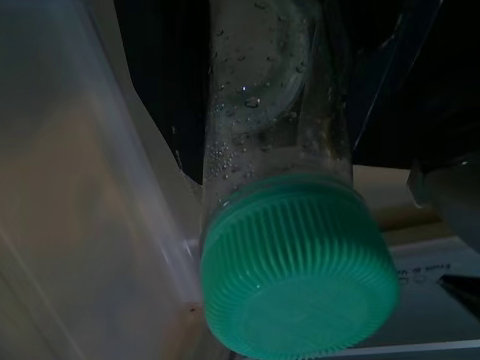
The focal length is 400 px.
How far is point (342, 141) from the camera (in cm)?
7.0
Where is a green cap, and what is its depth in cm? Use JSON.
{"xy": [300, 281], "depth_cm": 5.8}
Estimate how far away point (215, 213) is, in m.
0.06
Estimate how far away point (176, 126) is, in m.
0.08
